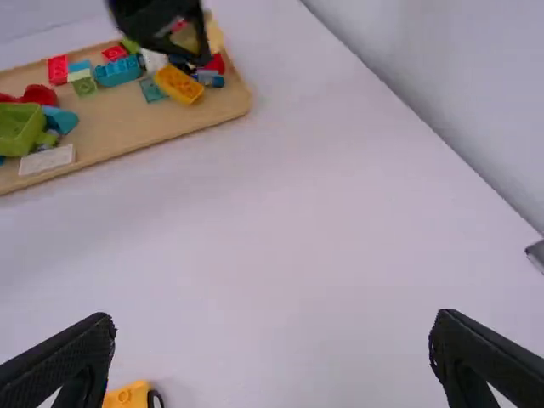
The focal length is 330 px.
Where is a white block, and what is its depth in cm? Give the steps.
Position in the image: (35, 163)
Endpoints: (19, 167), (74, 152)
Apparent size = √((74 − 19)² + (167 − 152)²) = 57 px
Real size ≈ 6.8 cm
Distance from the camera = focal length × real size / apparent size = 330 × 6.8 / 57 = 39.4 cm
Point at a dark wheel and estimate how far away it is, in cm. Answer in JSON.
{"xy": [151, 395], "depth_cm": 26.1}
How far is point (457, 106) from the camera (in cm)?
40.6
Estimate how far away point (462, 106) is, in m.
0.40
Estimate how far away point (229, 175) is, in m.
0.40
